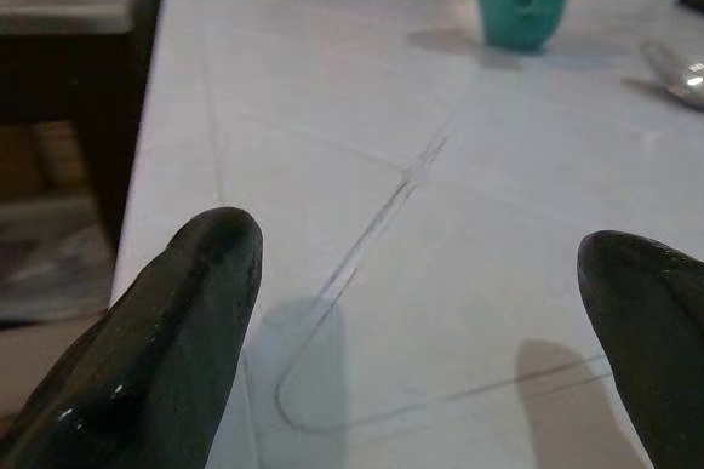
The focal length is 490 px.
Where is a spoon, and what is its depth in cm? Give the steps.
Location: (687, 79)
Endpoints: (676, 97), (695, 60)
Span in pixels = √((695 − 676)² + (97 − 60)²) = 42 px
True span ≈ 2.5 cm
Distance from the camera = focal length × true span ÷ span in pixels = 490 × 2.5 ÷ 42 = 29.2 cm
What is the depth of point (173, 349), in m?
0.06
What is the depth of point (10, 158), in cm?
85.3
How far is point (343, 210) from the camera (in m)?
0.17
